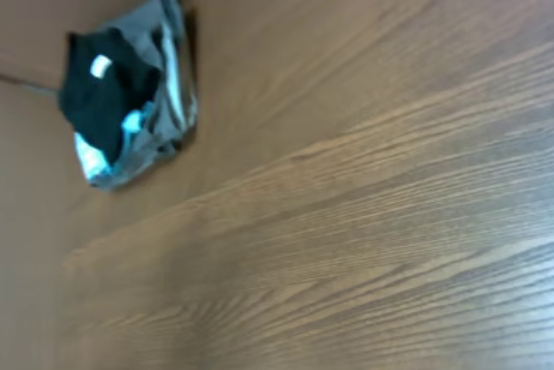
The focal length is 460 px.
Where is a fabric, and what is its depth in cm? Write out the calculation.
Location: (110, 84)
Opposite edges: (75, 129), (126, 40)
Size in the image = sqrt((126 - 75)^2 + (129 - 40)^2) = 103 px
Physical size: about 16.5 cm
Distance from the camera = focal length * physical size / size in the image = 460 * 16.5 / 103 = 73.7 cm
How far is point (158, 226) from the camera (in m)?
0.759
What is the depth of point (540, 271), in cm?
36.1
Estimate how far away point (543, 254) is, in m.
0.362
